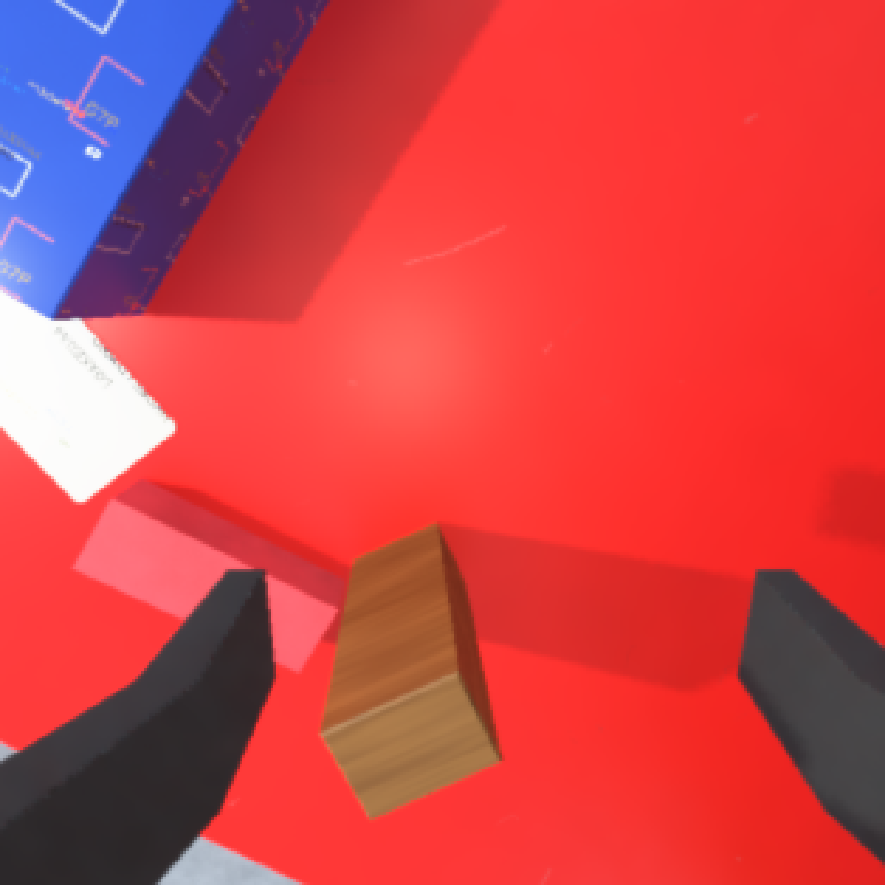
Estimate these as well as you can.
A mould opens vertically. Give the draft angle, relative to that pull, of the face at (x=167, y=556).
90 degrees
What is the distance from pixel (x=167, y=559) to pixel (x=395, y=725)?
12 cm
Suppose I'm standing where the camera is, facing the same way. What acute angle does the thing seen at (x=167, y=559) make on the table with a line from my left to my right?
31 degrees
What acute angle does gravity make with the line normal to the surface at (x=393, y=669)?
90 degrees
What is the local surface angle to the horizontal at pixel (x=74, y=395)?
0 degrees
